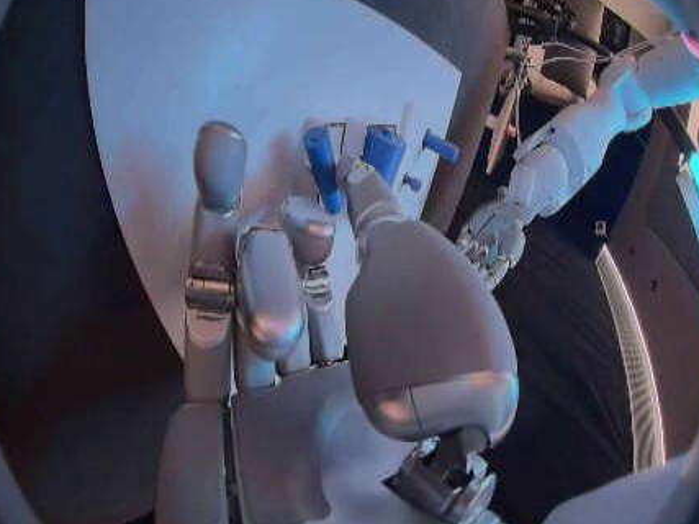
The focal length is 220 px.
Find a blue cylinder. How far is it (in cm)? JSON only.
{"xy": [385, 148], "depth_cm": 14.7}
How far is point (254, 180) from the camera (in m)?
0.12
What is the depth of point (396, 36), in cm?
15.5
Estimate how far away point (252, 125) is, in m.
0.10
